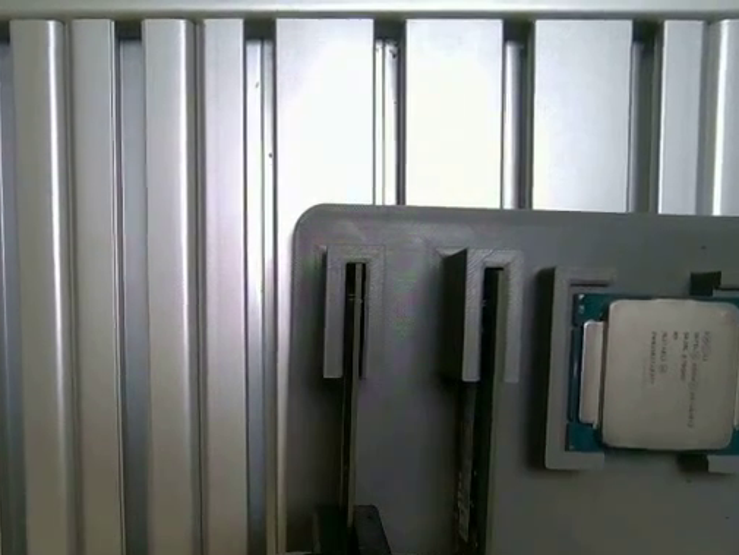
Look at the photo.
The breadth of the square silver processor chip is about 3.8 centimetres.
